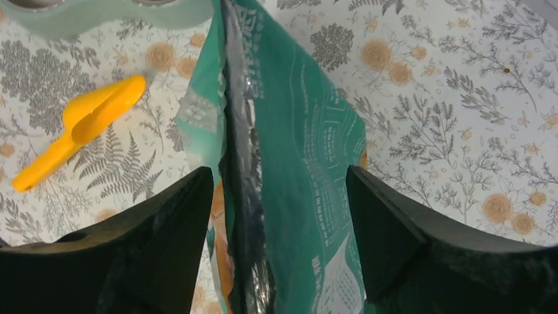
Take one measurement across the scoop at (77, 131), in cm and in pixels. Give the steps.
Physical size ≈ 4.8 cm
Endpoints: (62, 114), (87, 142)
Size in pixels = √((87 − 62)² + (142 − 114)²) = 38 px
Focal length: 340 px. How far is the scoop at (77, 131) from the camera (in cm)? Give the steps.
Depth = focal length × physical size / size in pixels = 340 × 4.8 / 38 = 42.9 cm
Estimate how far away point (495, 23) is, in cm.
45.4
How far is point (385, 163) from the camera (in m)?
0.46
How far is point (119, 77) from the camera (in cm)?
46.3
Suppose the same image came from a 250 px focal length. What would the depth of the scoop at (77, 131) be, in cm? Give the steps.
Depth = focal length × physical size / size in pixels = 250 × 4.8 / 38 = 31.6 cm
